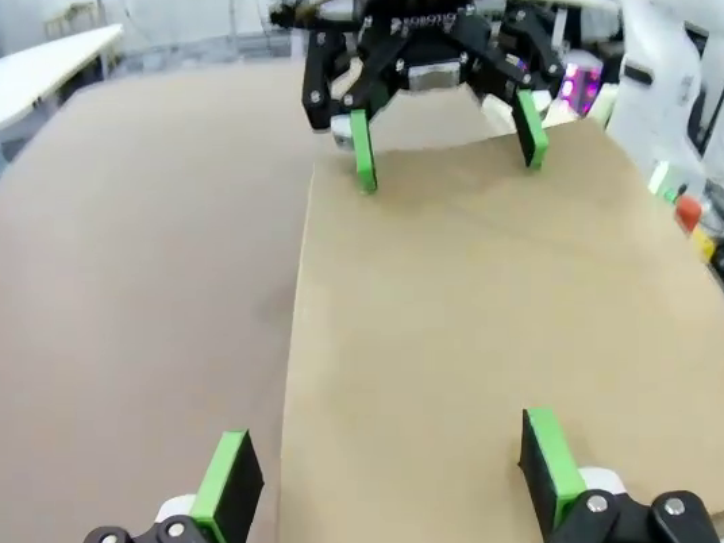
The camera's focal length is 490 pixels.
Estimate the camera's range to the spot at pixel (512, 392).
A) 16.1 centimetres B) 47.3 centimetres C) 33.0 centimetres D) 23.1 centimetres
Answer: A) 16.1 centimetres
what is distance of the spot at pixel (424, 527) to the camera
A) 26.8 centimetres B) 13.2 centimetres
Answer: B) 13.2 centimetres
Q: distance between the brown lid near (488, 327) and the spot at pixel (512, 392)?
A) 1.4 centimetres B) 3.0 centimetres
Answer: B) 3.0 centimetres
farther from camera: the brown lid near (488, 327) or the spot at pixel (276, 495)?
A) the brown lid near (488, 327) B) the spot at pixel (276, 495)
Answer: B) the spot at pixel (276, 495)
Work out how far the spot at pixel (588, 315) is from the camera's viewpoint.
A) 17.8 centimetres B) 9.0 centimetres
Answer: A) 17.8 centimetres
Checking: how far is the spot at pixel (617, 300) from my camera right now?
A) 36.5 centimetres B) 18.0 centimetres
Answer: B) 18.0 centimetres
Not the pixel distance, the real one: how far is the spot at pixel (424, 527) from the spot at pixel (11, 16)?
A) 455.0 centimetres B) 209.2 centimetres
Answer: A) 455.0 centimetres
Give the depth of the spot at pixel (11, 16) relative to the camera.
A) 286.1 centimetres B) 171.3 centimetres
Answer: A) 286.1 centimetres
